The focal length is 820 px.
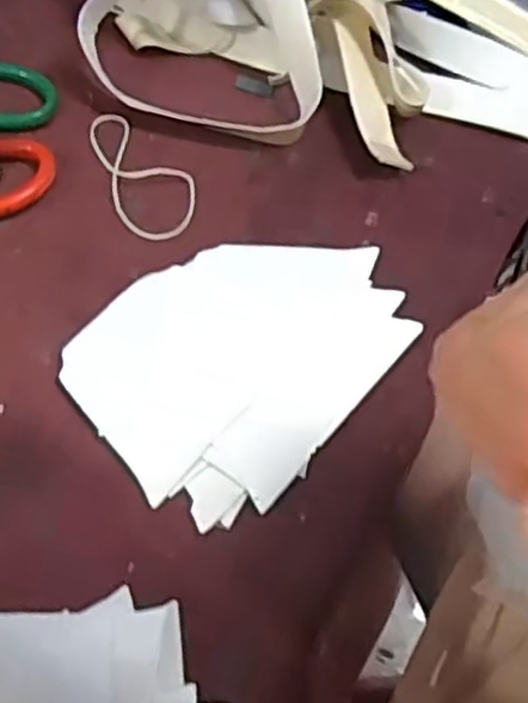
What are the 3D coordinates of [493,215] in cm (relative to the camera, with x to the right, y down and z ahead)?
(12.6, -7.7, 46.7)

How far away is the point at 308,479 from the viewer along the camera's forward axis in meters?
0.38

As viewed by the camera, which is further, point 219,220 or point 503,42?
point 503,42

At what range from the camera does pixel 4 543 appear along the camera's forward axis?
348mm

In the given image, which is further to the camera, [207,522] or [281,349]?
[281,349]

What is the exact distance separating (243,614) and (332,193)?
0.763 ft

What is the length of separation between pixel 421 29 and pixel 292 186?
14.3cm

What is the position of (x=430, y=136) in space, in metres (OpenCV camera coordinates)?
(0.098, -0.129, 0.490)

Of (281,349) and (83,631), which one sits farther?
(281,349)

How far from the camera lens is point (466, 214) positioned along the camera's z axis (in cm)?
46.4

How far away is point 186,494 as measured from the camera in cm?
36.3

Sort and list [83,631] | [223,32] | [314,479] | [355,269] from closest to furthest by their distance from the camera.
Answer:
1. [83,631]
2. [314,479]
3. [355,269]
4. [223,32]

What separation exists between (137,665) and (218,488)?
0.258 ft

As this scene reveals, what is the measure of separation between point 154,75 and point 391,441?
264 mm

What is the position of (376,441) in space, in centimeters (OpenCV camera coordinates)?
(5.1, 4.1, 39.5)

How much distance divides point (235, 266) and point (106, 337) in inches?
3.11

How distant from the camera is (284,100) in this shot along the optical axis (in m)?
0.49

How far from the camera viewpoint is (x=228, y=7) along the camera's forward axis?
47.6 cm

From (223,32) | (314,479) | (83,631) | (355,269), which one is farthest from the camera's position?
(223,32)

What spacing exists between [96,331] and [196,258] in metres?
0.07

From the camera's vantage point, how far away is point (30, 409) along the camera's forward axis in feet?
1.24

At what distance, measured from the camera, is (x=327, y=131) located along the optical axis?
479mm

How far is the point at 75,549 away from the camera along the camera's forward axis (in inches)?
13.78
